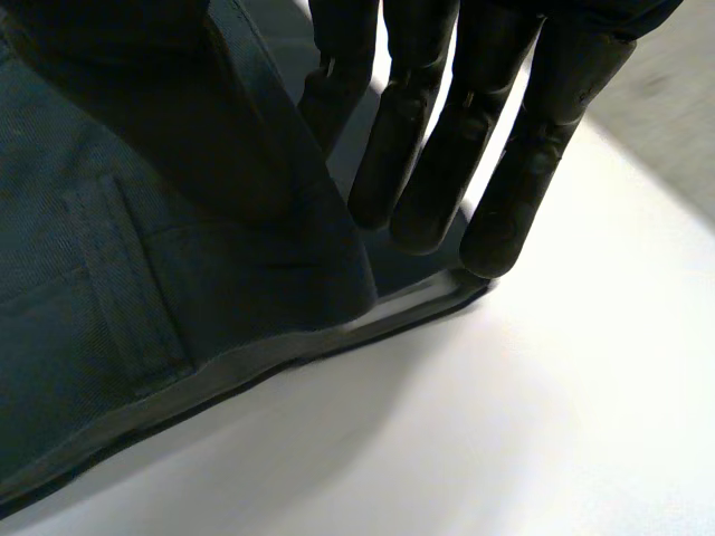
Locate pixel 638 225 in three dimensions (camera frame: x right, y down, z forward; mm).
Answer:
(314, -43, 482)

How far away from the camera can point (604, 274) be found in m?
0.424

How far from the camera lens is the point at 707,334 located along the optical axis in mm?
422

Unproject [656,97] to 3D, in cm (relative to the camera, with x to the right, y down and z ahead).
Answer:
(36.4, -20.1, 52.4)

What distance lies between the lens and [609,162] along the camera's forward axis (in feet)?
1.746

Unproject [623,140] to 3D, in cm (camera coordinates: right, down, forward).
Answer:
(34.7, -16.0, 56.0)

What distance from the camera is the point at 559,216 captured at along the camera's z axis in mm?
449

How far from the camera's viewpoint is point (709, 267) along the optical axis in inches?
18.93

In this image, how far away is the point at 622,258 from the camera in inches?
17.46

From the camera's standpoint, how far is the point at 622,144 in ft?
1.844

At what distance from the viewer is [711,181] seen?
514mm

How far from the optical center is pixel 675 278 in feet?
1.482
